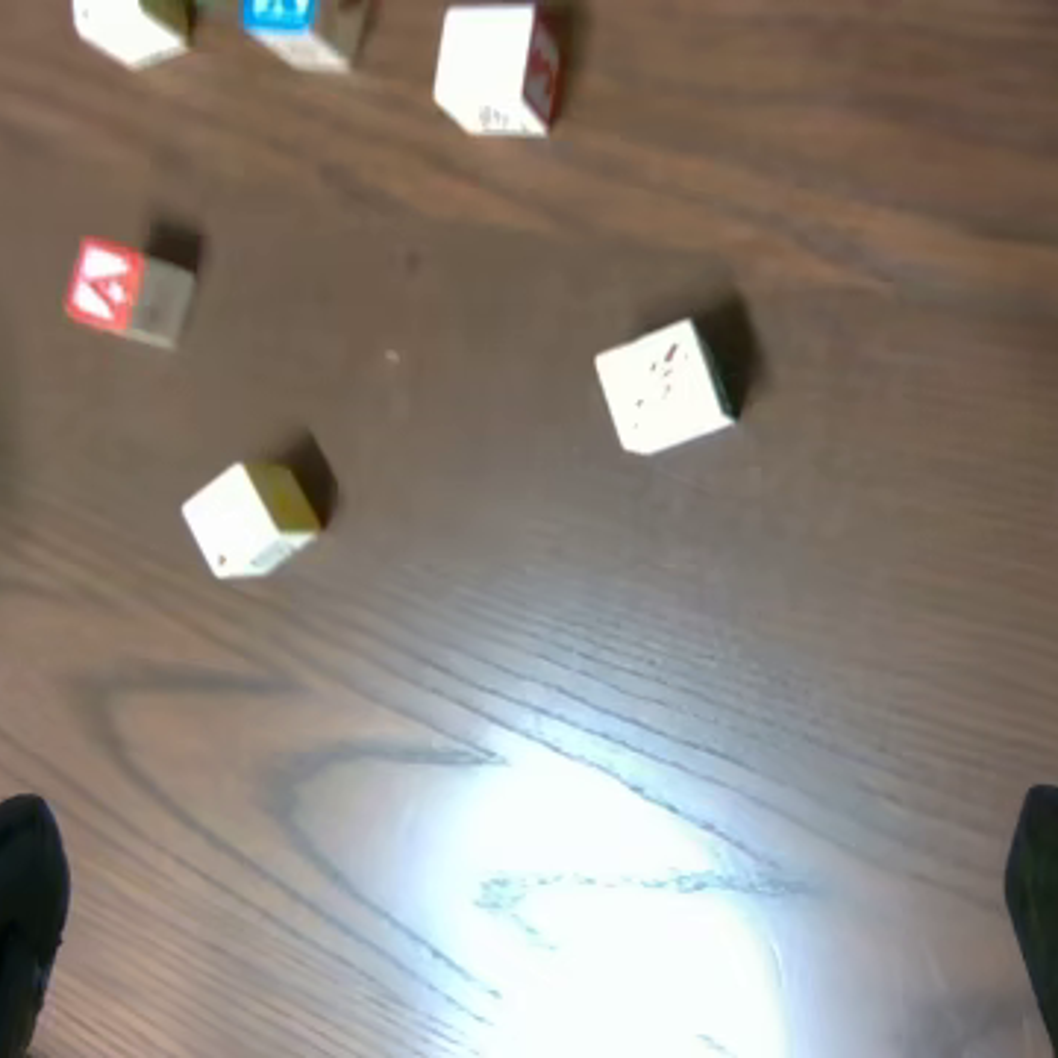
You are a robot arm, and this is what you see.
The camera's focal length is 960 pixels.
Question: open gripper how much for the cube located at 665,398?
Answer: Around 3.2 centimetres across.

